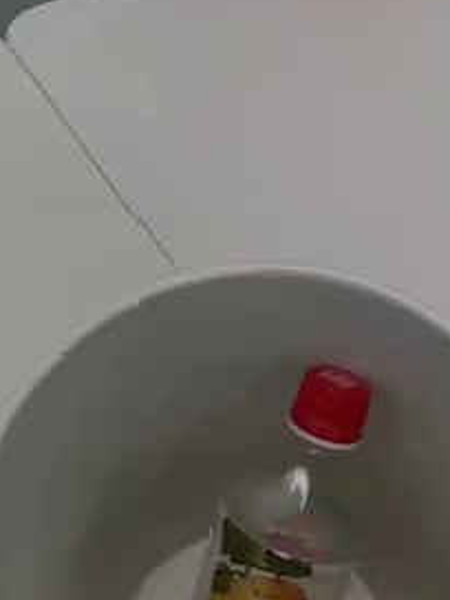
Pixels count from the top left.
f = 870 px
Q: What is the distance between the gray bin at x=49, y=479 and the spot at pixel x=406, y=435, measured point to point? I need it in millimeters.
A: Approximately 154 millimeters.
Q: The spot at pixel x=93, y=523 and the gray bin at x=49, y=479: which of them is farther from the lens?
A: It would be the spot at pixel x=93, y=523.
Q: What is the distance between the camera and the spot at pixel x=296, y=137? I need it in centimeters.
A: The camera is 71.7 centimeters from the spot at pixel x=296, y=137.
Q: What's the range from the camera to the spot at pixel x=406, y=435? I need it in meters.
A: Somewhere near 0.388 meters.
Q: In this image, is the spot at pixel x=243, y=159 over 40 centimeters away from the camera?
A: yes
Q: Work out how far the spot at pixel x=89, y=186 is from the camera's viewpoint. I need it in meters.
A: Approximately 0.687 meters.
